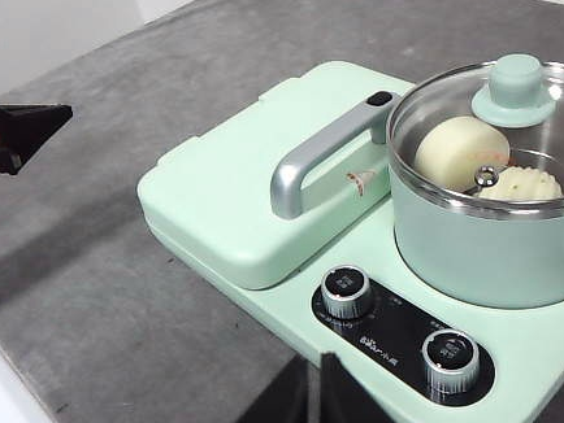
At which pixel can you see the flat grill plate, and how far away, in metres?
(235, 204), 0.451 metres

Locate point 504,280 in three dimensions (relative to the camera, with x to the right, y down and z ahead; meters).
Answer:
(0.139, 0.043, 0.358)

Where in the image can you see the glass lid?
(523,120)

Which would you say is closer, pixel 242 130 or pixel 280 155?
pixel 280 155

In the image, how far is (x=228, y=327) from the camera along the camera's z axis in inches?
18.66

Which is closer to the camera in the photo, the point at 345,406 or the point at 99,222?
the point at 345,406

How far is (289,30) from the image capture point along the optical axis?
86.8 centimetres

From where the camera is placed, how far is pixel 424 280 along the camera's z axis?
0.403 meters

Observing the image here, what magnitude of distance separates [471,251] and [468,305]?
4.8cm

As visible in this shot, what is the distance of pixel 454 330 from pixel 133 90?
0.603 meters

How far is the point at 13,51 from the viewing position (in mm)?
1495

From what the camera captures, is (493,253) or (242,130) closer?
(493,253)

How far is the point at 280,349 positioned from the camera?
44.8cm

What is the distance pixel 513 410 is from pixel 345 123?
0.759ft

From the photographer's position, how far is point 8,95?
2.834 feet

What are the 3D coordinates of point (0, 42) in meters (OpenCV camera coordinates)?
(-0.673, -0.406, 1.465)

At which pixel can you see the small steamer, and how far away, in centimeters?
(515, 230), 33.0 centimeters

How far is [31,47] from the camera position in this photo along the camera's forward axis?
59.81 inches

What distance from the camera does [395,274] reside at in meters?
0.414

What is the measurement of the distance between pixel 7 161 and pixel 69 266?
0.118m
